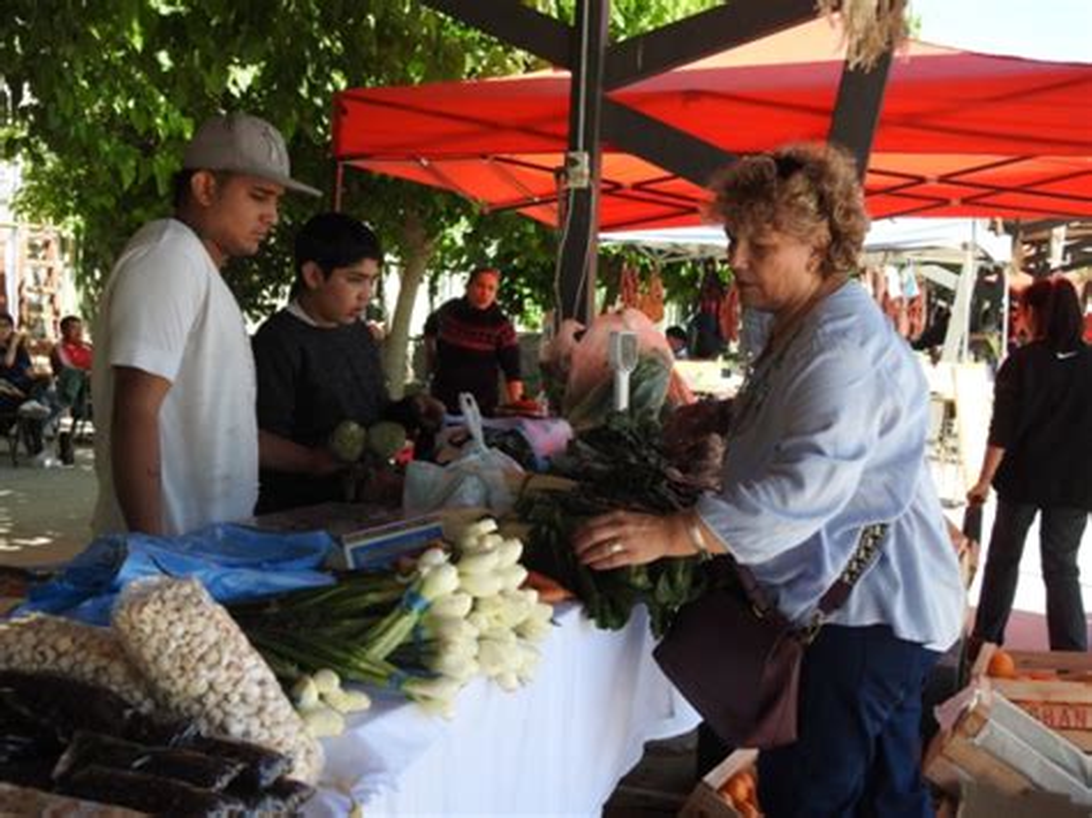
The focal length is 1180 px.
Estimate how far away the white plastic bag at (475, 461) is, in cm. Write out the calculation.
Edges: (405, 471), (523, 471)
Physical size ≈ 29.2 cm
Apparent size = 523 - 405 = 118 px
Depth = focal length * physical size / apparent size = 1180 * 29.2 / 118 = 292.0 cm
